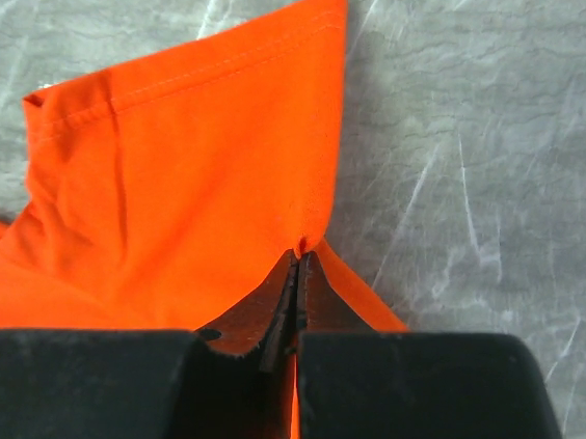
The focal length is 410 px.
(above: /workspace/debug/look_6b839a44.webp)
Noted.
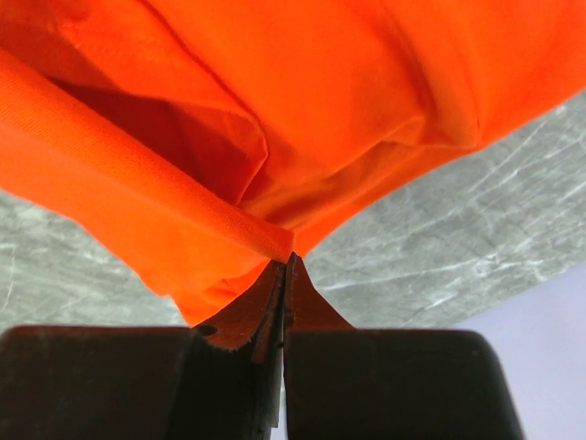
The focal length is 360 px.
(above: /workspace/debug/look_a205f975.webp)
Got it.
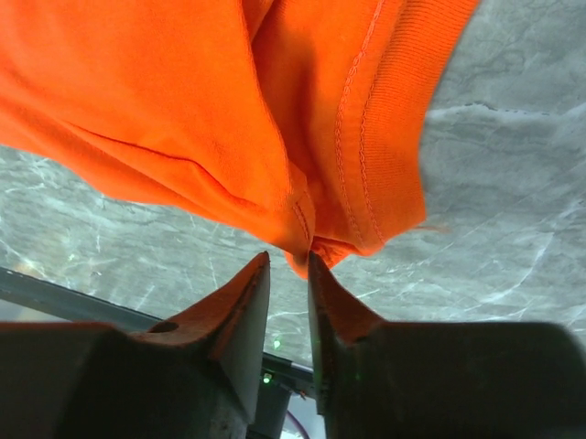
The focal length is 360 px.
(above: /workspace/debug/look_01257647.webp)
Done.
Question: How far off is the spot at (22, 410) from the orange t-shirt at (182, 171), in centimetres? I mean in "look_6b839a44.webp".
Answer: 16 cm

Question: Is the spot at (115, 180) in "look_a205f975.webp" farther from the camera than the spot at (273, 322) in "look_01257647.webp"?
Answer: no

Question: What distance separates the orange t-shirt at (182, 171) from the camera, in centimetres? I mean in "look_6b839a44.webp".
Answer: 18 cm

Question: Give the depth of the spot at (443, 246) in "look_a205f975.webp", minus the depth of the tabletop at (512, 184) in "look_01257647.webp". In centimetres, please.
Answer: 13 cm

